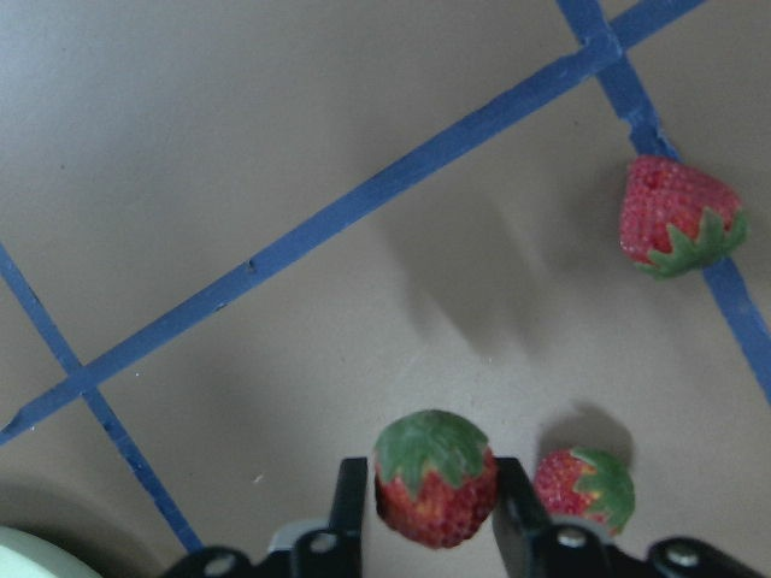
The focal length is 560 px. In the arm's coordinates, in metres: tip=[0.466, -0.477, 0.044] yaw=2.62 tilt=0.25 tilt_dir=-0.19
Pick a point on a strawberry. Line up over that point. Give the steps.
Strawberry: at (434, 482)
Spot straight below the gripper: (429, 492)
Error right in the image ≈ 0.006 m
Error up in the image ≈ 0.016 m
Image right, in the arm's axes = (cos(yaw), sin(yaw)) = (cos(2.62), sin(2.62)) = (-0.867, 0.498)
Image up, in the arm's axes = (-sin(yaw), cos(yaw)) = (-0.498, -0.867)
Move = error right × image right + error up × image up = 0.006 × (-0.867, 0.498) + 0.016 × (-0.498, -0.867) = (-0.013, -0.011) m
Goal = tip + move = (0.466, -0.477) + (-0.013, -0.011) = (0.453, -0.488) m
Length of the move = √((-0.013)² + (-0.011)²) = 0.017 m
Lined up already (within 0.02 m)? 0.017 < 0.02, so yes
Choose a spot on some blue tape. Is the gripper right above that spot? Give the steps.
Blue tape: at (398, 182)
Spot straight below the gripper: (429, 492)
Error right in the image ≈ -0.017 m
Error up in the image ≈ 0.087 m
Image right, in the arm's axes = (cos(yaw), sin(yaw)) = (cos(2.62), sin(2.62)) = (-0.867, 0.498)
Image up, in the arm's axes = (-sin(yaw), cos(yaw)) = (-0.498, -0.867)
Move = error right × image right + error up × image up = -0.017 × (-0.867, 0.498) + 0.087 × (-0.498, -0.867) = (-0.029, -0.084) m
Goal = tip + move = (0.466, -0.477) + (-0.029, -0.084) = (0.437, -0.561) m
Length of the move = √((-0.029)² + (-0.084)²) = 0.089 m
Lined up (within 0.02 m)? 0.089 ≥ 0.02, so no
